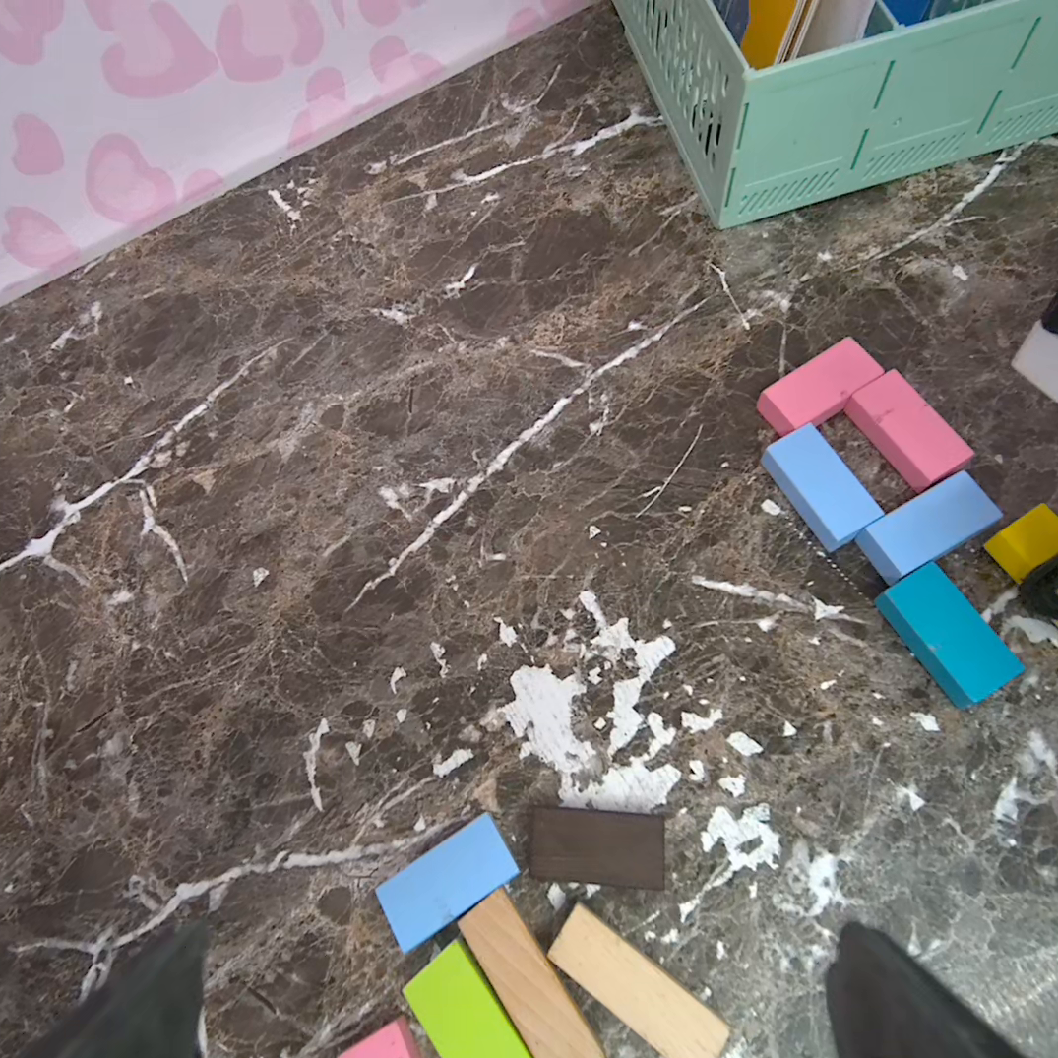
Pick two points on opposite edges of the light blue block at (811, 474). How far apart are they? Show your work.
Physical size ≈ 6.0 cm
Edges: (784, 438), (856, 533)
Size in the image = √((856 - 784)² + (533 - 438)²) = 119 px
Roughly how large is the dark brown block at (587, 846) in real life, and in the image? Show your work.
Physical size ≈ 5.9 cm
Edges: (530, 841), (664, 853)
Size in the image = √((664 - 530)² + (853 - 841)²) = 135 px
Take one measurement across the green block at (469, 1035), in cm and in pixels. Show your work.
Physical size ≈ 3.1 cm
Edges: (439, 1054), (506, 1014)
Size in the image = √((506 - 439)² + (1054 - 1014)²) = 78 px
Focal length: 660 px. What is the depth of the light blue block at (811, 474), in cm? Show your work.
Depth = focal length · physical size / size in the image = 660 · 6.0 / 119 = 33.3 cm
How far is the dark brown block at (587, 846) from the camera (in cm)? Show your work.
Depth = focal length · physical size / size in the image = 660 · 5.9 / 135 = 28.8 cm
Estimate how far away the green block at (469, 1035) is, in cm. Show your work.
Depth = focal length · physical size / size in the image = 660 · 3.1 / 78 = 26.2 cm
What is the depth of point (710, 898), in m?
0.296
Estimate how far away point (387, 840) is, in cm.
31.8
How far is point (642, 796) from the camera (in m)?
0.314
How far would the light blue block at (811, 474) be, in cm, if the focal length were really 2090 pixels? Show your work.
Depth = focal length · physical size / size in the image = 2090 · 6.0 / 119 = 105.4 cm
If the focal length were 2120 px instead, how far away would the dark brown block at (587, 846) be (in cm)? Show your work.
Depth = focal length · physical size / size in the image = 2120 · 5.9 / 135 = 92.7 cm
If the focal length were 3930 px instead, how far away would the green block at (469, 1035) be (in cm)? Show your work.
Depth = focal length · physical size / size in the image = 3930 · 3.1 / 78 = 156.2 cm
